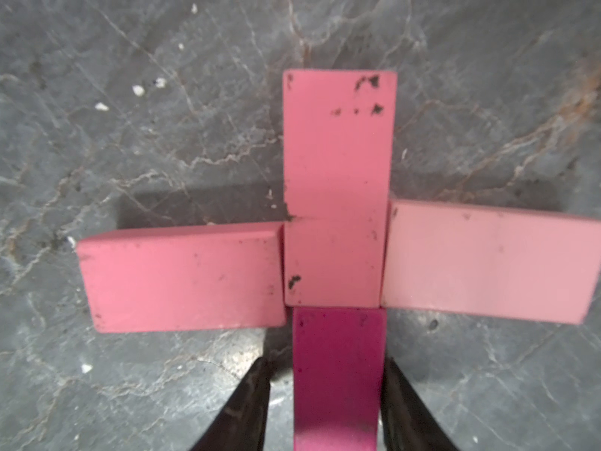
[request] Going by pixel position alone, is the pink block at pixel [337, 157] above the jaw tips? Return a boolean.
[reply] true
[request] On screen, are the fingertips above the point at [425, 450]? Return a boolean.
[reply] true
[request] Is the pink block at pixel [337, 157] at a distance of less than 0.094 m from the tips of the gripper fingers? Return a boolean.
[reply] true
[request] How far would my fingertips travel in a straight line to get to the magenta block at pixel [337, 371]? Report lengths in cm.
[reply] 1.9 cm
